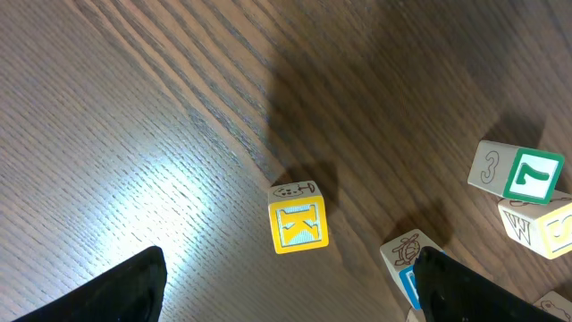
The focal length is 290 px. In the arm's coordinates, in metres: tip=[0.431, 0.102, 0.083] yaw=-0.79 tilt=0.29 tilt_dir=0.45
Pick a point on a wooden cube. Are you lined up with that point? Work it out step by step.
Wooden cube: at (297, 208)
Where the gripper would land: (275, 205)
Offset right in the image ≈ 0.011 m
Offset up in the image ≈ -0.002 m
Image right, in the arm's axes = (cos(yaw), sin(yaw)) = (cos(-0.79), sin(-0.79)) = (0.704, -0.710)
Image up, in the arm's axes = (-sin(yaw), cos(yaw)) = (0.710, 0.704)
Move = offset right × image right + offset up × image up = 0.011 × (0.704, -0.710) + (-0.002) × (0.710, 0.704) = (0.006, -0.009) m
New position = tip + move = (0.431, 0.102) + (0.006, -0.009) = (0.437, 0.093) m
Distance to move = √(0.006² + (-0.009)²) = 0.011 m
Lined up (within 0.02 m)? 0.011 < 0.02, so yes
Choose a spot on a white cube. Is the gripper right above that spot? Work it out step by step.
White cube: at (399, 250)
Where the gripper would land: (275, 205)
Offset right in the image ≈ 0.079 m
Offset up in the image ≈ -0.038 m
Image right, in the arm's axes = (cos(yaw), sin(yaw)) = (cos(-0.79), sin(-0.79)) = (0.704, -0.710)
Image up, in the arm's axes = (-sin(yaw), cos(yaw)) = (0.710, 0.704)
Move = offset right × image right + offset up × image up = 0.079 × (0.704, -0.710) + (-0.038) × (0.710, 0.704) = (0.029, -0.083) m
New position = tip + move = (0.431, 0.102) + (0.029, -0.083) = (0.460, 0.019) m
Distance to move = √(0.029² + (-0.083)²) = 0.088 m
Lined up (within 0.02 m)? 0.088 ≥ 0.02, so no
